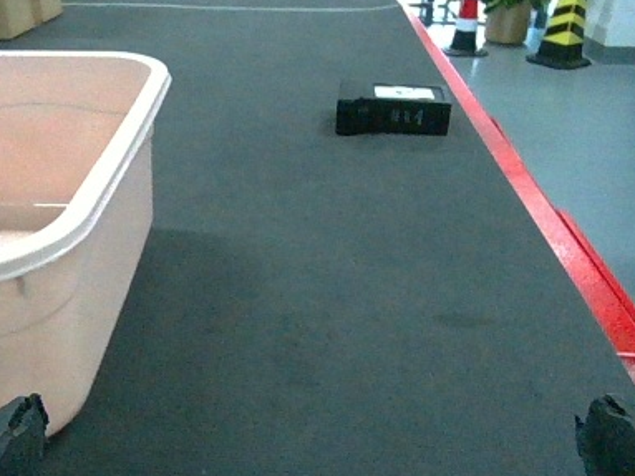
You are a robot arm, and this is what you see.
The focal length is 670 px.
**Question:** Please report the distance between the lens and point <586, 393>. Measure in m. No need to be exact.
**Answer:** 0.44

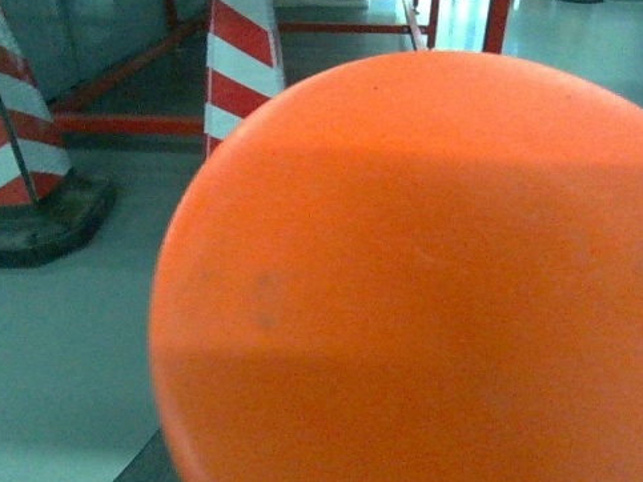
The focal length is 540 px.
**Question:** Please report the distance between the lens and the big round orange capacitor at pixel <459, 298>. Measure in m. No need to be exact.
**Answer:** 0.06

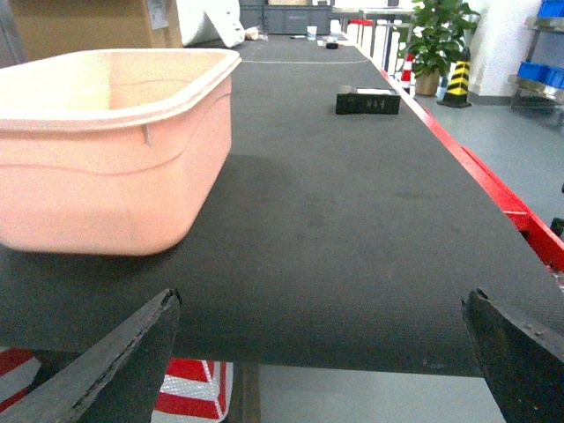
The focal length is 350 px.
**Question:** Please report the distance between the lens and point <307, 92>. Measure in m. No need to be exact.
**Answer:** 0.97

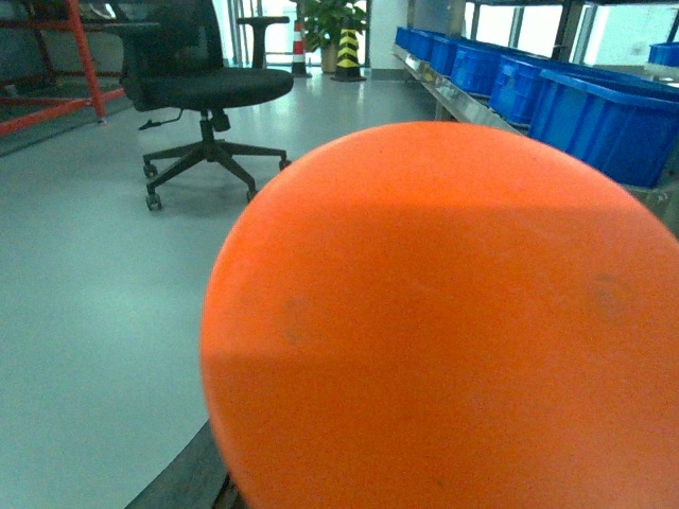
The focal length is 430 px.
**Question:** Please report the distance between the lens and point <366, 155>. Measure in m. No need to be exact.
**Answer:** 0.08

